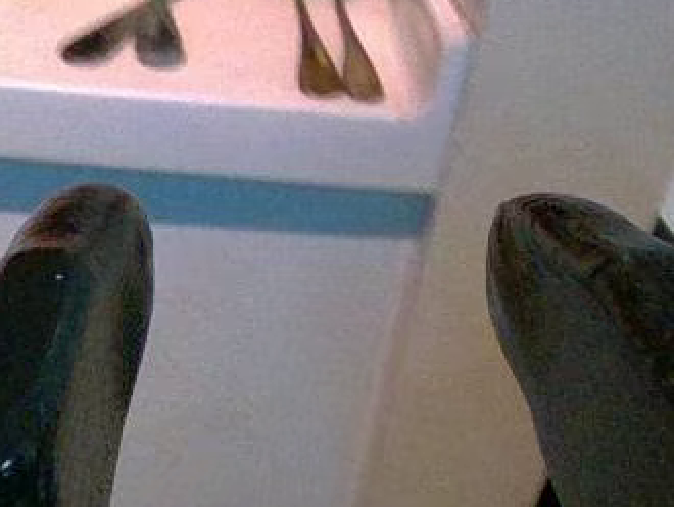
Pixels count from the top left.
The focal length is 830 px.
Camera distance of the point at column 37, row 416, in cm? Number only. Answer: 6.1
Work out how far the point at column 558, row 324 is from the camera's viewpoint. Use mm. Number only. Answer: 89
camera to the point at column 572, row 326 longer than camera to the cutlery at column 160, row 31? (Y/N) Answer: N
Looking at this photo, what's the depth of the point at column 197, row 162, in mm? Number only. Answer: 337
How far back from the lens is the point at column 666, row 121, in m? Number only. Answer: 0.340
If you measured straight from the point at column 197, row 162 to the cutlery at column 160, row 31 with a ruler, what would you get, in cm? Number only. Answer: 7.3
